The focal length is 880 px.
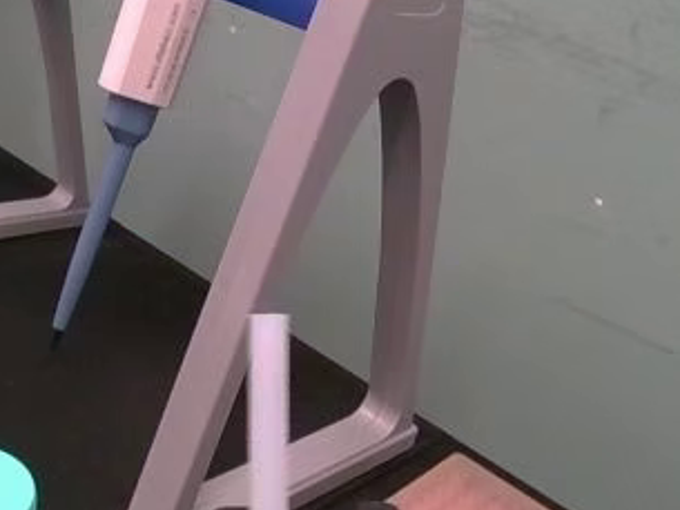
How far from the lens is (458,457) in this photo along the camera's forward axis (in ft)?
1.153

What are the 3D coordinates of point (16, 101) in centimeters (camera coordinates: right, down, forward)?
(-43.4, -20.7, 113.8)

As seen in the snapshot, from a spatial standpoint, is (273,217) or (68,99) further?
(68,99)

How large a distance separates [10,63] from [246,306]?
3.148 feet

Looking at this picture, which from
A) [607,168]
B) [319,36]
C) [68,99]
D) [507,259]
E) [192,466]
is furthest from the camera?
[507,259]

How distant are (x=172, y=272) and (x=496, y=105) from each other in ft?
1.001

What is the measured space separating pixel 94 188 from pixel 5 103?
0.854 ft

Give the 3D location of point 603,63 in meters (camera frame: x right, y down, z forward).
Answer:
(0.188, -0.139, 0.649)

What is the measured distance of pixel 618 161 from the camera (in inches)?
25.86

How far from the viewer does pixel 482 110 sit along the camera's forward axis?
716 millimetres

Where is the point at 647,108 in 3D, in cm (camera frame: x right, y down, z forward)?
(21.5, -10.4, 63.6)

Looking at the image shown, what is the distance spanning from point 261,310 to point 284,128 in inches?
2.52

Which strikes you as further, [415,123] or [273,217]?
[415,123]

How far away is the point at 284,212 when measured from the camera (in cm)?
29.5

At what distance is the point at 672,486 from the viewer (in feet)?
2.236

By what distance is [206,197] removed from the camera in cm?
94.1

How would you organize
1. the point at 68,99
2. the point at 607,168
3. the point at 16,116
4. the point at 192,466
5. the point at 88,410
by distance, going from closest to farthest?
1. the point at 192,466
2. the point at 88,410
3. the point at 68,99
4. the point at 607,168
5. the point at 16,116

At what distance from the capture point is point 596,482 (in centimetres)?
71.9

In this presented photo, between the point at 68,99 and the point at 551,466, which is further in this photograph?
the point at 551,466

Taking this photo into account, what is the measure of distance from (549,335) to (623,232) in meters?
0.105

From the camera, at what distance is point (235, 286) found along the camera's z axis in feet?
1.003

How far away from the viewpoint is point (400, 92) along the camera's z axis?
0.323m

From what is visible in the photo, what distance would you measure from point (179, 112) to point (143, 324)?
49.1cm
